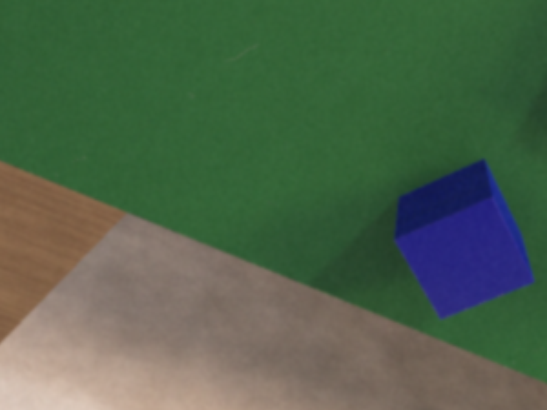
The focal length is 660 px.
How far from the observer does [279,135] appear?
0.907ft

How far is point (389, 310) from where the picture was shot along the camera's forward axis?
30.1 centimetres

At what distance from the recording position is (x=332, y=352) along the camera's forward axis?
76.0cm

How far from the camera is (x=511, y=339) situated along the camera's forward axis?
0.29m

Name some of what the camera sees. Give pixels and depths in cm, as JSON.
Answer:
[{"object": "block", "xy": [462, 241], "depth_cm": 23.5}]

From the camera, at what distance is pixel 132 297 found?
0.73m

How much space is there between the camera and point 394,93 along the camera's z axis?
258 mm

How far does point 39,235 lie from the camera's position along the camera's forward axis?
4.157 feet
